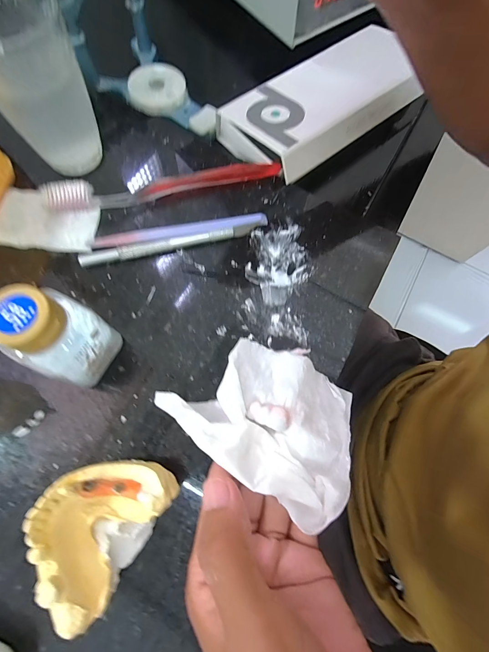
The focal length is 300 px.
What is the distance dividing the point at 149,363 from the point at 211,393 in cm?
4.8

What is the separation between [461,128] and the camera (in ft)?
0.84

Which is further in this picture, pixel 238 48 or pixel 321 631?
pixel 238 48

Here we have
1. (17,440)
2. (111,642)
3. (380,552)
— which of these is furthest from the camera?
(380,552)

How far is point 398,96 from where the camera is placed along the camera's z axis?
27.8 cm

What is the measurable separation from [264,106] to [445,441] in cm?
35.3

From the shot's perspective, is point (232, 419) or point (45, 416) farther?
point (45, 416)

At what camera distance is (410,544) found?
0.930 ft

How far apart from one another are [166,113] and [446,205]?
1051mm

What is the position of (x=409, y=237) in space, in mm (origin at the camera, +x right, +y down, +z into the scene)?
(627, -334, 1132)

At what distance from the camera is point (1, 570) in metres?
0.16

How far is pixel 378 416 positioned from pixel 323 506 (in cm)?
26.5

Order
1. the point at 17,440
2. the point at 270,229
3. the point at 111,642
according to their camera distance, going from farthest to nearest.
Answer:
1. the point at 270,229
2. the point at 17,440
3. the point at 111,642

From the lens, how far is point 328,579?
15.3 cm

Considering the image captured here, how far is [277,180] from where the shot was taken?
26.0 centimetres

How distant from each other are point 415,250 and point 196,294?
1195mm

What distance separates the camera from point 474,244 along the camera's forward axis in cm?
106.6

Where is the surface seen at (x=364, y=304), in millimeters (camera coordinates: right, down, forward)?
(90, -16, 223)

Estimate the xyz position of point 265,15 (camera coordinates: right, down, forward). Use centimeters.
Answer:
(2.2, -31.6, 30.3)

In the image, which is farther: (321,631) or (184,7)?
(184,7)

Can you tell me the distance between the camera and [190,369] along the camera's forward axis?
205mm

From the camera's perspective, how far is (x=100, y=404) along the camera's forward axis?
19.4 centimetres

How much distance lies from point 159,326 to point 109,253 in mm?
68
